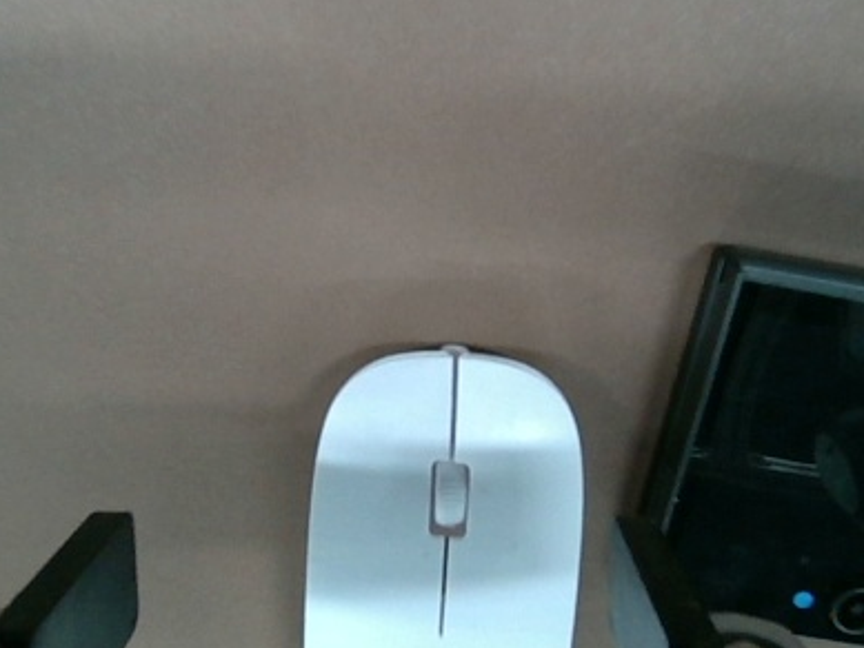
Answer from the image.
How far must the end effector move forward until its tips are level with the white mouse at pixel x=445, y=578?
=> 1.0 centimeters.
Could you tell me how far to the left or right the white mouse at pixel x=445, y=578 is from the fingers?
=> Right by 1.4 centimeters.
